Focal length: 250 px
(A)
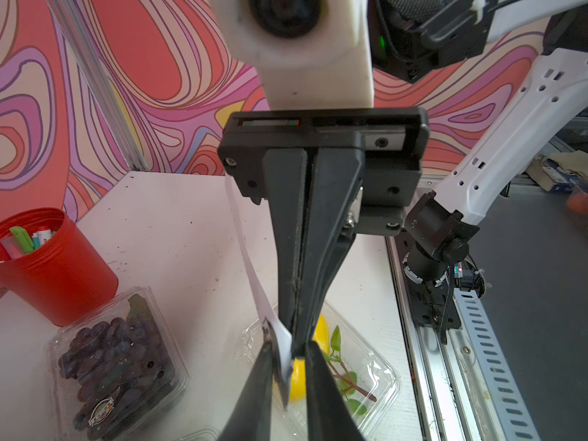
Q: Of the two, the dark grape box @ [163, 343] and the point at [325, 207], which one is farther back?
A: The dark grape box @ [163, 343].
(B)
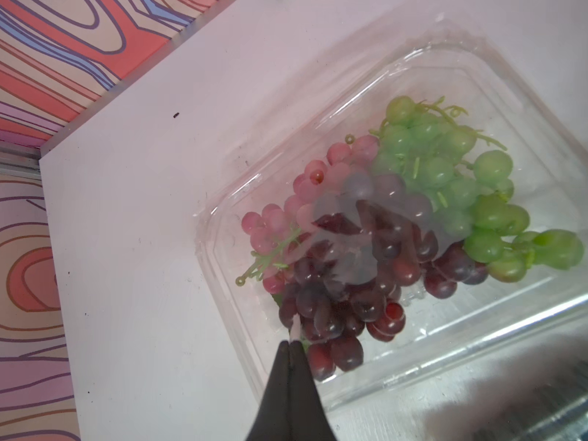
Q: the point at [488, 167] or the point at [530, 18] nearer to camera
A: The point at [488, 167].
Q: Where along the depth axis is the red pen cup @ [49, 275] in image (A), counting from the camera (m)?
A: 0.341 meters.
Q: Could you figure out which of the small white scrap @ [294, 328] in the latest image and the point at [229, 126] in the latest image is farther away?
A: The point at [229, 126] in the latest image.
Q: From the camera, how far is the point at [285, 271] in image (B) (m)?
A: 0.182 meters.
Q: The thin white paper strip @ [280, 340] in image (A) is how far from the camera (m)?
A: 0.091 meters.
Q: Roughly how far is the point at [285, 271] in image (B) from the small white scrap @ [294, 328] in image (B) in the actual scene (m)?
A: 0.038 meters.
